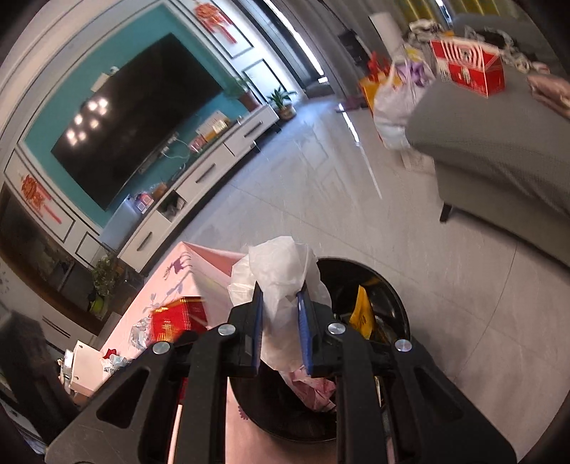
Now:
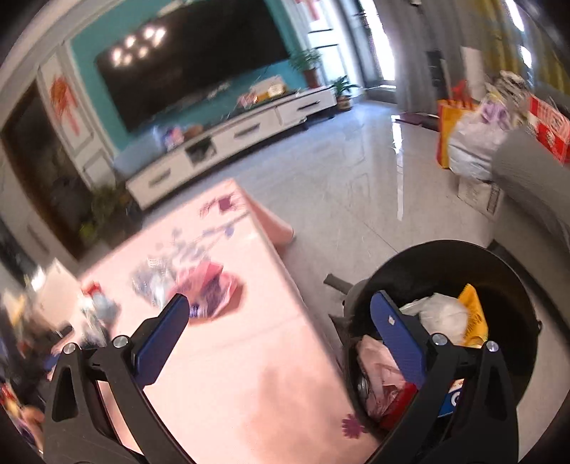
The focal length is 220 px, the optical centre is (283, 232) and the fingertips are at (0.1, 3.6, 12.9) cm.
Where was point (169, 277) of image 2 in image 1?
[148, 332]
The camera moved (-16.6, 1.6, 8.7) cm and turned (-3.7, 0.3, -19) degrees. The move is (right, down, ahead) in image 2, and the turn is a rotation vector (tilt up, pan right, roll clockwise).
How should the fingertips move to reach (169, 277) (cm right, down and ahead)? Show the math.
In image 1: (148, 332)
Lens distortion: too large to triangulate
Depth ≈ 28.1 cm
Right of the camera ≈ -16.2 cm
Down from the camera ≈ 6.4 cm
From the fingertips = (right, down, depth) - fingertips = (-16.2, 6.4, 28.1) - (0.1, 3.6, 12.9) = (-16.3, 2.8, 15.2) cm
Between the fingers? no
